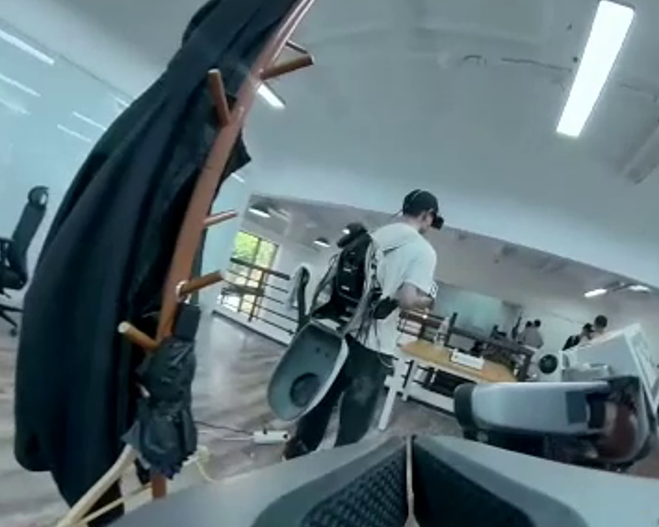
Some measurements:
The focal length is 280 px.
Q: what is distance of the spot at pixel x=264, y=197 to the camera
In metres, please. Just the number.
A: 4.900
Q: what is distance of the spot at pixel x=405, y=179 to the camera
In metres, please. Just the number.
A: 3.542
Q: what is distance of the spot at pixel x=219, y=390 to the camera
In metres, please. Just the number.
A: 2.154
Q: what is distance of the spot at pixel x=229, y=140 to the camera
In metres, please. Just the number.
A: 0.477
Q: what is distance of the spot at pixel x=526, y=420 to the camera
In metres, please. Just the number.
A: 0.108
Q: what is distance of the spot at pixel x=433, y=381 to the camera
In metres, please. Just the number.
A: 3.076
